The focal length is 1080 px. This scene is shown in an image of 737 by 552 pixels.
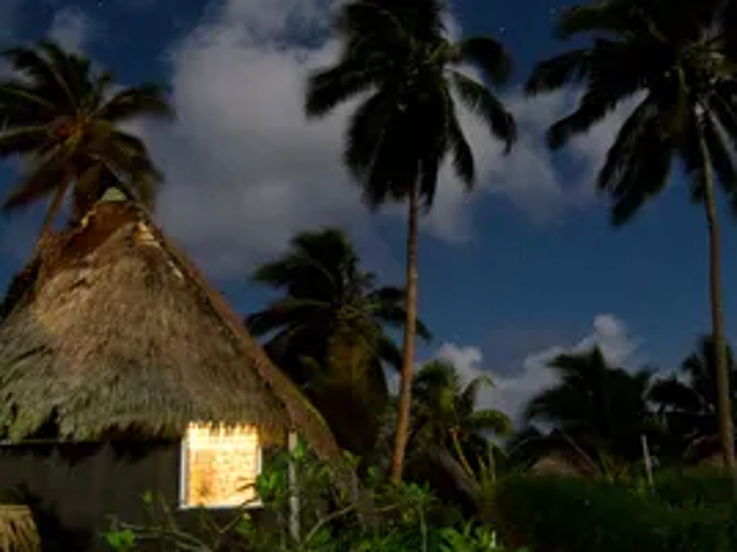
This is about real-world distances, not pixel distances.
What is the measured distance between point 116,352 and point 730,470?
49.3 feet

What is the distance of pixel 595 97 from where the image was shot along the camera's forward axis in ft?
81.6

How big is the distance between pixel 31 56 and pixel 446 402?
48.3 feet

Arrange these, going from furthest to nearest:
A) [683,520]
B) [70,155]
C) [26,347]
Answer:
[70,155] > [683,520] > [26,347]

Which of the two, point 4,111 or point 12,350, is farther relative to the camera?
point 4,111

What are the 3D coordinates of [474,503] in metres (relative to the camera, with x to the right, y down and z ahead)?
(2.14, 4.57, 21.64)

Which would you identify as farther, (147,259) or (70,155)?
(70,155)

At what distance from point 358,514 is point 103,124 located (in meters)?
22.3

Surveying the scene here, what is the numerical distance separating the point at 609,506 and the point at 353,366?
1274cm

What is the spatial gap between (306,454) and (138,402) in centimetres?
161

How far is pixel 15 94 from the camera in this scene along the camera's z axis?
97.1 feet

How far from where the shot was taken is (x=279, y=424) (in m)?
10.8

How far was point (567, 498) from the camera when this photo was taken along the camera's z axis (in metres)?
18.3

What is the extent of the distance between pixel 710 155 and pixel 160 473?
18.8 meters

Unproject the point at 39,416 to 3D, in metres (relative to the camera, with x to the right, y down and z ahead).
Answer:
(-2.96, 1.27, 10.06)

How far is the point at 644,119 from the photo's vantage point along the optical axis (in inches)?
992

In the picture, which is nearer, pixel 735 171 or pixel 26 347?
pixel 26 347

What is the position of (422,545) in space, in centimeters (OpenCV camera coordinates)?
(49, 242, 976)

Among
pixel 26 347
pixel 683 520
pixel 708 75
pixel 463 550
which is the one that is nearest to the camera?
pixel 463 550

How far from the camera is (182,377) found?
10463 millimetres

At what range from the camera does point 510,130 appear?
26.2m

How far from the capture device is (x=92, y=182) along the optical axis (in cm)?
1326

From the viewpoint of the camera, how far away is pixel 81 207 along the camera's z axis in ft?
43.9
